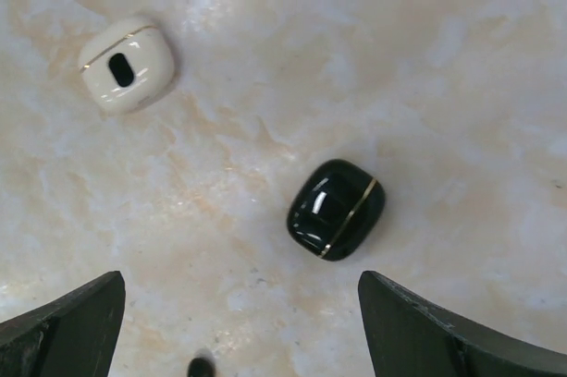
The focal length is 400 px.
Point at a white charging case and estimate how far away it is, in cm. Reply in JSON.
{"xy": [128, 65], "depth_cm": 22.1}
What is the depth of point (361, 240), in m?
0.218
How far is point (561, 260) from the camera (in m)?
0.218
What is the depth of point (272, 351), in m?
0.256
